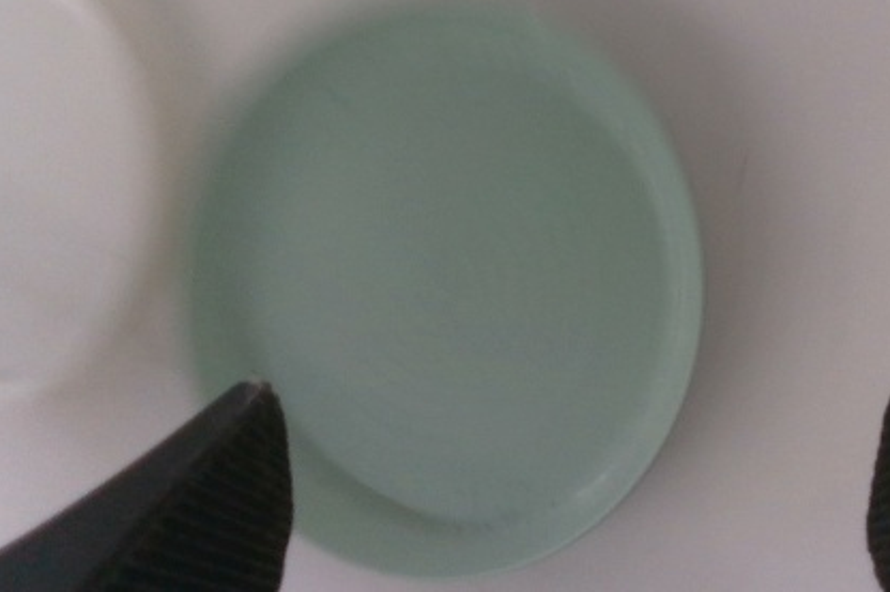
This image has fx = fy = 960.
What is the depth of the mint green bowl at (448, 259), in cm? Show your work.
True size ≈ 18.0 cm
Edges: (191, 290), (700, 290)
Size in pixels = 700 − 191 = 509 px
Distance = focal length × true size / size in pixels = 960 × 18.0 / 509 = 33.9 cm
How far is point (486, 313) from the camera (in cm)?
31.9
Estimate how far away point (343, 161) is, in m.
0.336
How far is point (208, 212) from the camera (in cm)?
34.9
